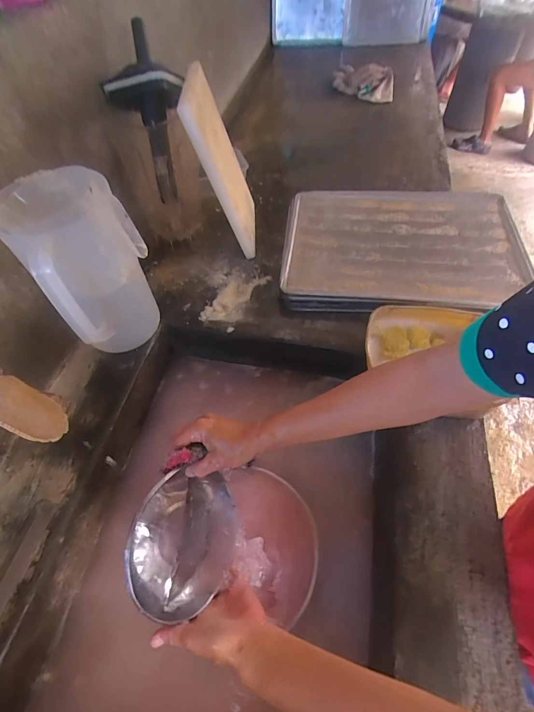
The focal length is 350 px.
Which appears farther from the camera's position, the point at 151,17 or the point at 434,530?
the point at 151,17

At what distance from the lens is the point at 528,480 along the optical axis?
1.178m

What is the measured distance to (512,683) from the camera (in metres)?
0.365

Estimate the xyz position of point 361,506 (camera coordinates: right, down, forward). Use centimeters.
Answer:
(16.1, 25.8, 60.4)

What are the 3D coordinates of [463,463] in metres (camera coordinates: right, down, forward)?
(0.275, 0.151, 0.495)

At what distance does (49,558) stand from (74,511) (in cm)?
5.9

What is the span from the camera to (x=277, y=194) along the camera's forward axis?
0.920m

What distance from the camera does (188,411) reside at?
26.04 inches

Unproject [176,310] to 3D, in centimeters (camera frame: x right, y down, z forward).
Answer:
(-17.6, -8.9, 68.5)

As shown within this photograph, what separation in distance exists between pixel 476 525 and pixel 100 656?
523 millimetres

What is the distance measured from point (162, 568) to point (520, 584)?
51.5 centimetres

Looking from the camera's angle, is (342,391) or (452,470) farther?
(452,470)

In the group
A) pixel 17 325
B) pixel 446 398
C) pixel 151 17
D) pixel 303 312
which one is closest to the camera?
pixel 446 398

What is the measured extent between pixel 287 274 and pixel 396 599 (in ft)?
1.724

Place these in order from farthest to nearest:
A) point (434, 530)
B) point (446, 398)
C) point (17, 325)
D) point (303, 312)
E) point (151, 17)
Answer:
point (151, 17), point (303, 312), point (17, 325), point (434, 530), point (446, 398)

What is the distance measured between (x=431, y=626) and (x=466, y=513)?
139 millimetres

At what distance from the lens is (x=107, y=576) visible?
1.729 feet

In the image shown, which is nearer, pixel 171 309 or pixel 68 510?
pixel 68 510

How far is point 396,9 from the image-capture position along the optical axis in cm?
145.0

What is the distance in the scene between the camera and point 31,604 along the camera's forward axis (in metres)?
0.430

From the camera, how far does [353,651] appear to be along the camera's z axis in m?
0.441

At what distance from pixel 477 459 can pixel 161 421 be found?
518 millimetres

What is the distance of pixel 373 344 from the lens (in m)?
0.563
